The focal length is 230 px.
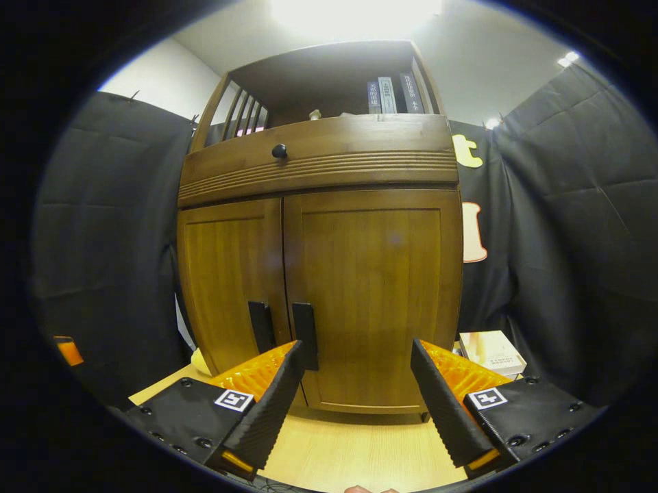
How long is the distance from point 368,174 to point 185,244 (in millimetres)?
391

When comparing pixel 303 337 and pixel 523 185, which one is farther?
pixel 523 185

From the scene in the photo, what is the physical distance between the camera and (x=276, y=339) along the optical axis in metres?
0.368

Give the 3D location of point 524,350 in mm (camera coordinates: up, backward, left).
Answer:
(-568, -607, -901)

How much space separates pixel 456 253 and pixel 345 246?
6.44 inches

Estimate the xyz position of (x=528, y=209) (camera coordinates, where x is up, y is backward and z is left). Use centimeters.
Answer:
(20.9, -68.4, -90.7)

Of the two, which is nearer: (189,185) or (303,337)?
(303,337)

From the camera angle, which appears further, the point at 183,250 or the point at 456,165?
the point at 183,250

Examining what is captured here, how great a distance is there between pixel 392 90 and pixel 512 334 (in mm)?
1243

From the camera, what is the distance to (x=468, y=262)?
2.860 feet

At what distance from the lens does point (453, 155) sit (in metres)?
0.275

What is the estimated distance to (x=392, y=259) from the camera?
303 mm

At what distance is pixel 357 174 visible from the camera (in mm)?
311

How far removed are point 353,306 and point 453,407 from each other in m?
0.269

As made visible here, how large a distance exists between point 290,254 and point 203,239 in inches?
7.64

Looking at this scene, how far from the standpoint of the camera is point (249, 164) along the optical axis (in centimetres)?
35.5

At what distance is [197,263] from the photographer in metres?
0.393

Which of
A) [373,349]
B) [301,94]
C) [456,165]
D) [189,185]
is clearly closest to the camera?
[456,165]

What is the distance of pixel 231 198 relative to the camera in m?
0.366

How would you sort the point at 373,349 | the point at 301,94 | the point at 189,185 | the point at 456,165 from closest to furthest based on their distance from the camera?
the point at 456,165, the point at 373,349, the point at 189,185, the point at 301,94

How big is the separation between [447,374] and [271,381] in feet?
0.307

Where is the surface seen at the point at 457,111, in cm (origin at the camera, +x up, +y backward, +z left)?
(99.3, -95.6, -76.7)

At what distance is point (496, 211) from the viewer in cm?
83.2
